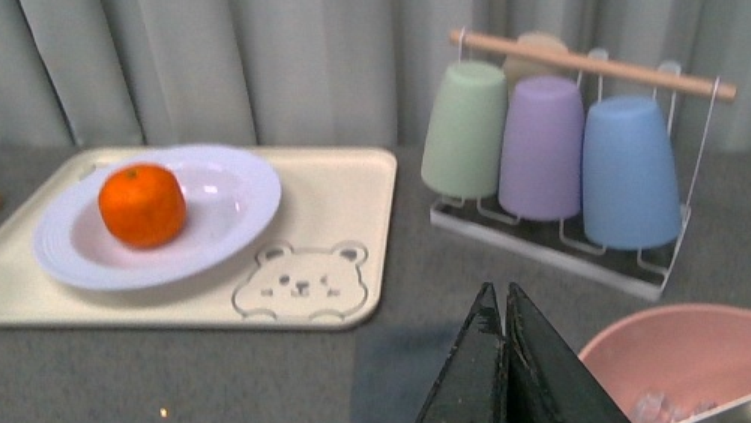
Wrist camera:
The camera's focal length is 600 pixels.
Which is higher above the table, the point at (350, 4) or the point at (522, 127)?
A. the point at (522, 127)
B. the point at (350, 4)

B

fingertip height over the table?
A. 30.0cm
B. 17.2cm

A

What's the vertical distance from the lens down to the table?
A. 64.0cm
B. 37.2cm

B

